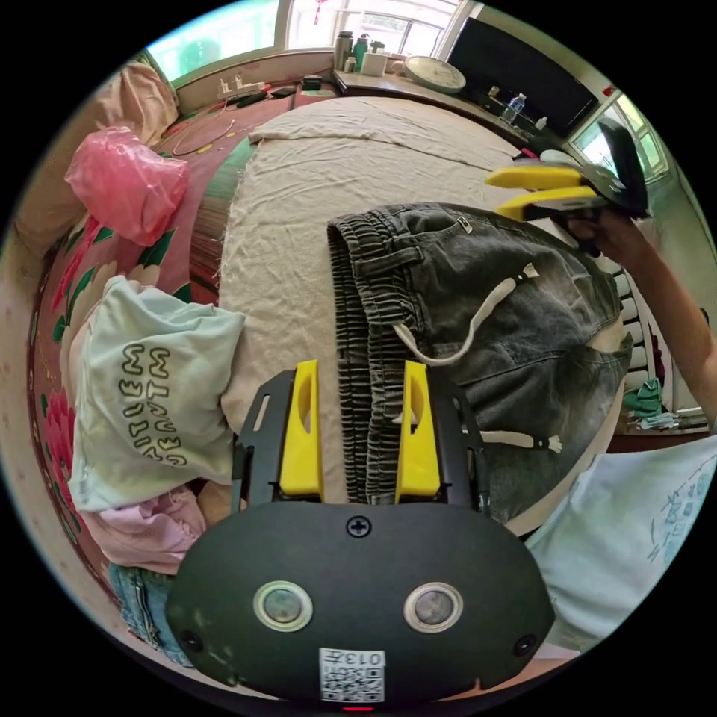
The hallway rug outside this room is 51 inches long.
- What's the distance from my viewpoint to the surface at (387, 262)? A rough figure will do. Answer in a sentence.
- Seen from the camera, the surface at (387, 262) lies at a depth of 9 inches.
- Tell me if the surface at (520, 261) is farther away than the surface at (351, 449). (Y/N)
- Y
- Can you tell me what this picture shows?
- A fisheye view of a black gripper with yellow fingers over dark drawstring trousers on a pale cloth, with other clothes nearby and a second yellow-fingered gripper held by a person.
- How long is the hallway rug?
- 51 inches
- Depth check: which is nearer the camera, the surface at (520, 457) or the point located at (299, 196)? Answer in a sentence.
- Of the surface at (520, 457) and the point located at (299, 196), the one in front from the camera's view is the surface at (520, 457).
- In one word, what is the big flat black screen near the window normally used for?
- Watching
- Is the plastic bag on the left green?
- No, it's pink.
